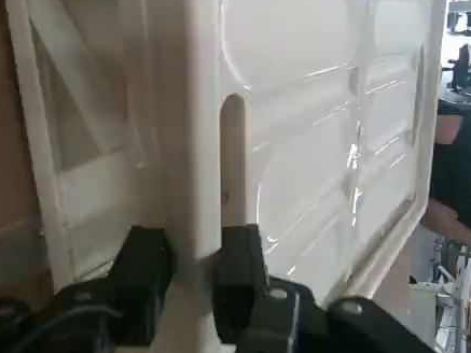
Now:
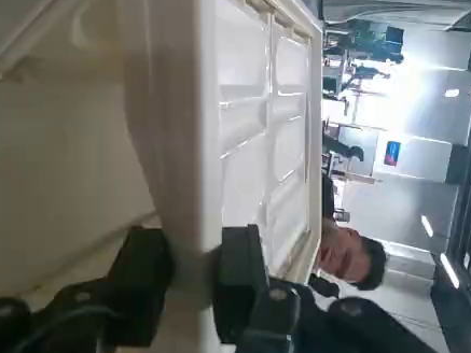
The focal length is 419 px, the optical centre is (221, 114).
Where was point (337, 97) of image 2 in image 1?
out of view
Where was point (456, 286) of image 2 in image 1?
out of view
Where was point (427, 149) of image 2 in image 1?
out of view
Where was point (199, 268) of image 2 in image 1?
moved
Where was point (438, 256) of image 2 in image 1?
out of view
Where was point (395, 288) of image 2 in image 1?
out of view
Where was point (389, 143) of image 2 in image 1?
out of view
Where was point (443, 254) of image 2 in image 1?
out of view
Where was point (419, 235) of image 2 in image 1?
out of view
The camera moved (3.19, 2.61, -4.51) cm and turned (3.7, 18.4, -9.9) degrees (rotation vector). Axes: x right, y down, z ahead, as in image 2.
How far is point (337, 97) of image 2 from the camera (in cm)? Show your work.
In image 1: out of view, so can't triangulate
Depth ≈ 617.5 cm
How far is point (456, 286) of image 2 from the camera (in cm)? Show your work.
In image 1: out of view, so can't triangulate
Depth ≈ 559.2 cm
